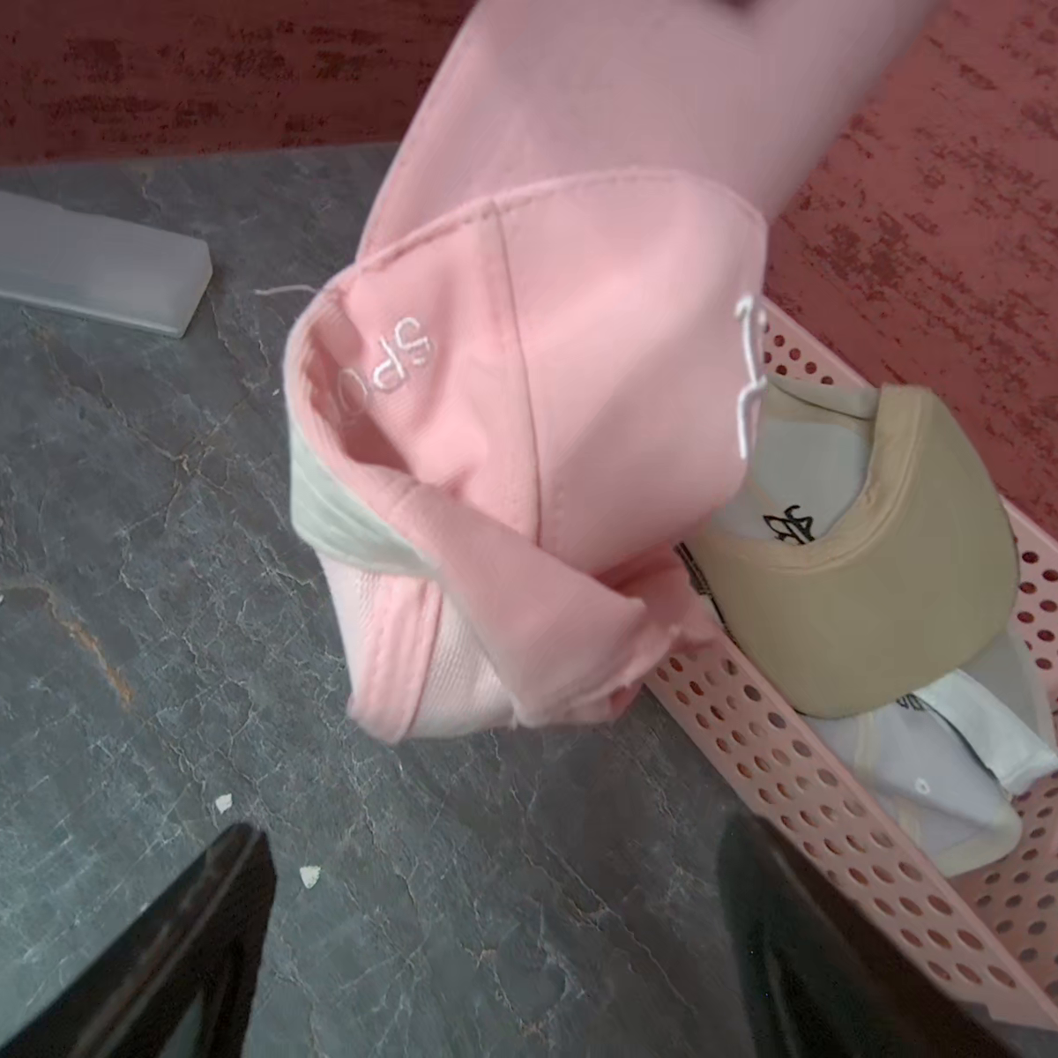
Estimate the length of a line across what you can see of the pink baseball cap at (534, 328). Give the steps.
Actual span ≈ 9.8 cm
Edges: (351, 266), (741, 399)
Span in pixels = √((741 − 351)² + (399 − 266)²) = 412 px
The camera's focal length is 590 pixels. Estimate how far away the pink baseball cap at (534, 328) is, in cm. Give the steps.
Distance = focal length × actual span ÷ span in pixels = 590 × 9.8 ÷ 412 = 14.0 cm
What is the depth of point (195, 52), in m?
0.516
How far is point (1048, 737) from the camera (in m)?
0.311
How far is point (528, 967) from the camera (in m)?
0.261
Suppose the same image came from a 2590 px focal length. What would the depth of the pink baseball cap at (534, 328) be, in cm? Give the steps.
Distance = focal length × actual span ÷ span in pixels = 2590 × 9.8 ÷ 412 = 61.6 cm
